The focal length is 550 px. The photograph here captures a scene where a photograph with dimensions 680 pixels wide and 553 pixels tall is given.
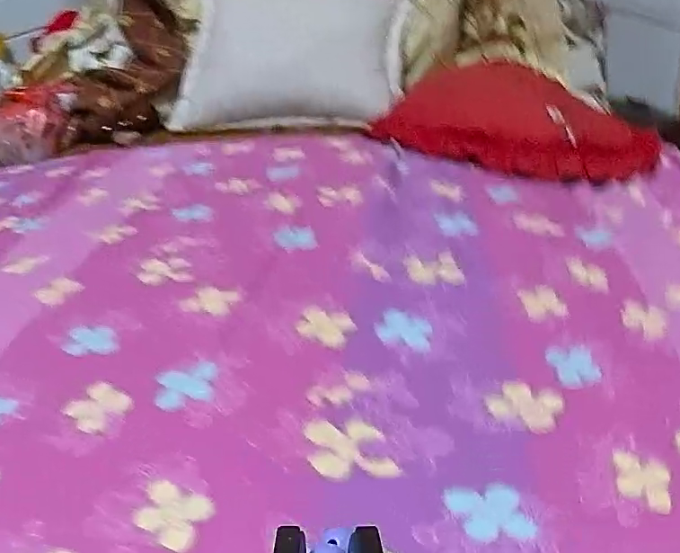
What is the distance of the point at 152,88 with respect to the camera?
3.141ft

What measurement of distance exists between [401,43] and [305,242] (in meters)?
0.71

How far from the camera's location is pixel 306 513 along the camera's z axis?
0.24 m

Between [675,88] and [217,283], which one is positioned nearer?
[217,283]

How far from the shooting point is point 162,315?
0.39m

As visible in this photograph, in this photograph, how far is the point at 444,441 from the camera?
0.913ft

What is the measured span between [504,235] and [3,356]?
433 mm

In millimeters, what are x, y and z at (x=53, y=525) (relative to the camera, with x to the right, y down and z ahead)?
(-144, 117, 228)

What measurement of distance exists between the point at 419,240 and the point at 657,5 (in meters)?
1.04

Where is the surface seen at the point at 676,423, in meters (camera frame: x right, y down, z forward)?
(0.208, 0.078, 0.285)

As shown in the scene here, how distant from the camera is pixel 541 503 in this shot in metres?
0.24

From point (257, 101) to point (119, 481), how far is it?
0.81 m

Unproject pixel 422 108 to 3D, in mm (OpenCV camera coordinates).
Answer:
(118, -247, 773)

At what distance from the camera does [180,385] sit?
0.32 meters

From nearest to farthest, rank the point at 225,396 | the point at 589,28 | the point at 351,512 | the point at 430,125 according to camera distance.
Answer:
the point at 351,512, the point at 225,396, the point at 430,125, the point at 589,28

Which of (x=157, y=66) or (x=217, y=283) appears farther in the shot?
(x=157, y=66)

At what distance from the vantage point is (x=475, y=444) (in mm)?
275

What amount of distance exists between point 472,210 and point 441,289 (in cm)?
16.1

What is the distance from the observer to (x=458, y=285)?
0.42 meters

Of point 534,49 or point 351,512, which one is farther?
point 534,49

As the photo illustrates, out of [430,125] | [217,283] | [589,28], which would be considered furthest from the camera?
[589,28]

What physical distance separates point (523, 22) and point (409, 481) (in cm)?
96.7

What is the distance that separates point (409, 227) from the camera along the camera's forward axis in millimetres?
508
